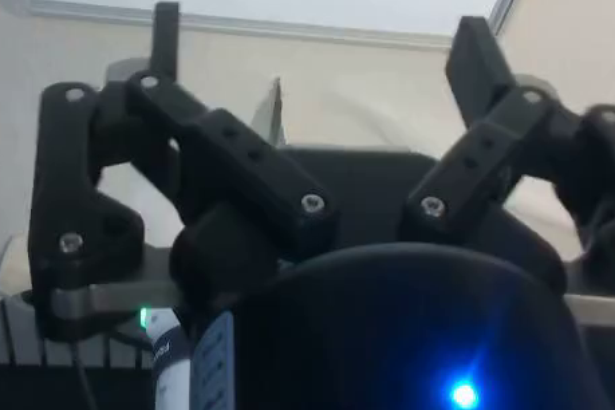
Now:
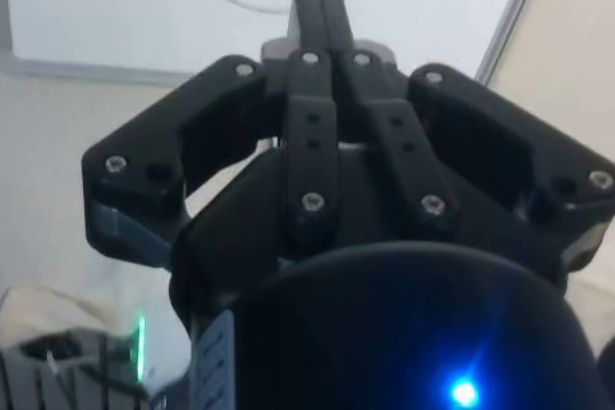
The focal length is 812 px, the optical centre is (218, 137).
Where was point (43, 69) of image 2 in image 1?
[49, 8]
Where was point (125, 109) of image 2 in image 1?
[131, 52]
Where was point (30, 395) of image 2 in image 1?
[31, 344]
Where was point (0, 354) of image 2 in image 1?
[2, 302]
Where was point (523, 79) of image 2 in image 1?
[535, 27]
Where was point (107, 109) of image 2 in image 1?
[113, 52]
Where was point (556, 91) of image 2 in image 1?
[568, 41]
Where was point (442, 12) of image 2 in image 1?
out of view
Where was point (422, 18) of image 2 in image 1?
out of view
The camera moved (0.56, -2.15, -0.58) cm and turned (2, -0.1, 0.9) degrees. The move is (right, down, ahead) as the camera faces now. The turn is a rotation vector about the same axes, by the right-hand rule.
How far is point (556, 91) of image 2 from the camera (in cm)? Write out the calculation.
In image 1: (568, 41)
Lens distortion: small
Corrected for the turn = (568, 41) rotated by (-2, 0.1, -0.9) degrees = (567, 64)
Parallax in y = 64 - 91 = -27 px
Pixels from centre = 64 - 137 = -73 px
Depth = (focal length × move down - pixels from centre × move ahead) / parallax = (812 × (-2.15) - (-73) × (-0.58)) / (-27) = (-1745.8 - 42.34) / (-27) = -1788.14 / (-27) = 66.2 cm
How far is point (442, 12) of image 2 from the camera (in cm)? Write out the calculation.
In image 1: out of view, so can't triangulate
Estimated depth ≈ 60.7 cm
